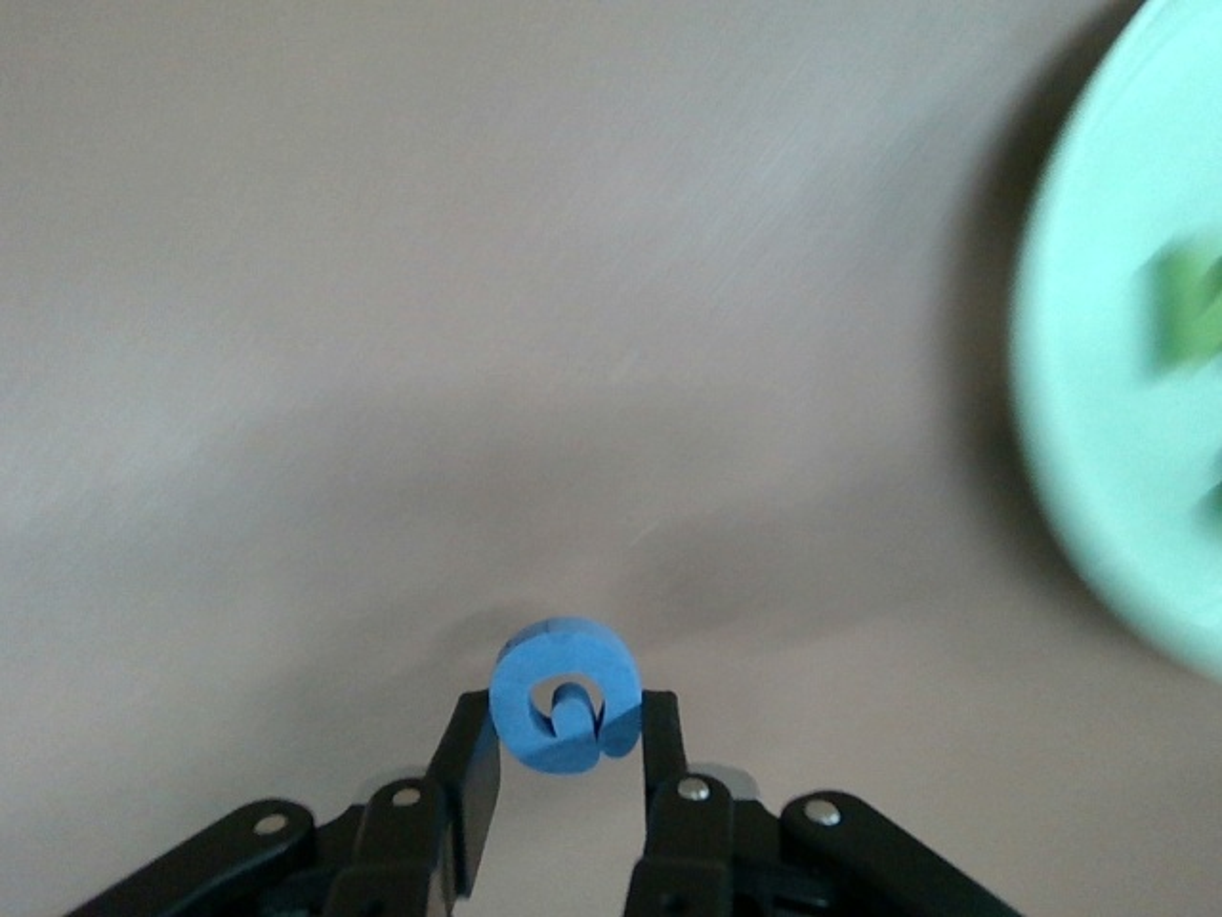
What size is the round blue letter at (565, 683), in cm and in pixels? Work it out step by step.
Physical size ≈ 3.1 cm
Edge pixels: (565, 619), (565, 774)
Apparent size = 774 − 619 = 155 px
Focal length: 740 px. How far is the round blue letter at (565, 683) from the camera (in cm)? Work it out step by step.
Distance = focal length × physical size ÷ apparent size = 740 × 3.1 ÷ 155 = 14.8 cm
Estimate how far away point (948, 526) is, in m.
0.202
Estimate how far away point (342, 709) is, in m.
0.209
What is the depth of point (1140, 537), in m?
0.192
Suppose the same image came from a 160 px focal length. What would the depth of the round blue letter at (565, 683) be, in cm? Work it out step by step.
Distance = focal length × physical size ÷ apparent size = 160 × 3.1 ÷ 155 = 3.2 cm
